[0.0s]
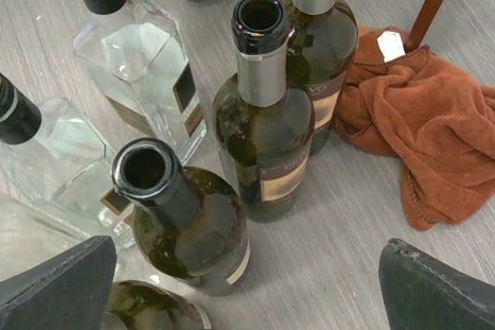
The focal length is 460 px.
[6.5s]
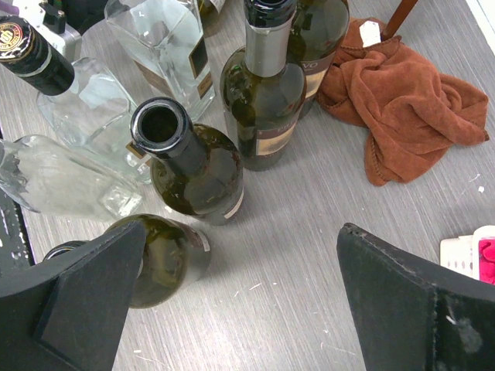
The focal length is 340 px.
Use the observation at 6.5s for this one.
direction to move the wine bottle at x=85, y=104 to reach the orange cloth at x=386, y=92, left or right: right
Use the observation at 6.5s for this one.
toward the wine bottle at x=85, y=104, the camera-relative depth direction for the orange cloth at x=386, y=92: closer
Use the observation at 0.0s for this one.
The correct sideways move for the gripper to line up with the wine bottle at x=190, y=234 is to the left.
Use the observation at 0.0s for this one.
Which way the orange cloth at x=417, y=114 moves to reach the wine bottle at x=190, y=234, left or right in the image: left.
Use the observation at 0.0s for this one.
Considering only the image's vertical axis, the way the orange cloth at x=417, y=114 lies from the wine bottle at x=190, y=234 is up.
